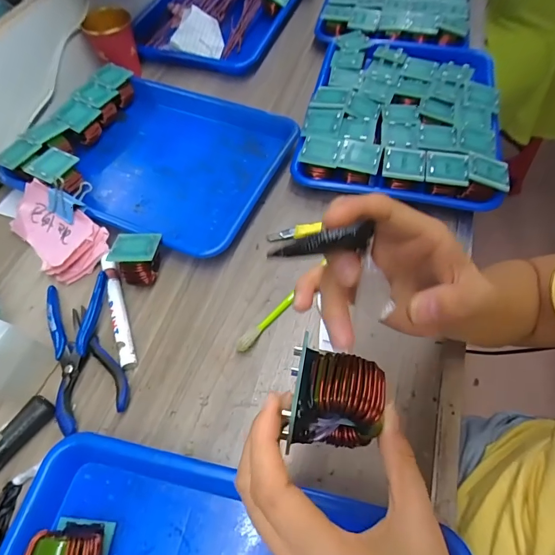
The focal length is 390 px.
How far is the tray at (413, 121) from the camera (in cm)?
52.6
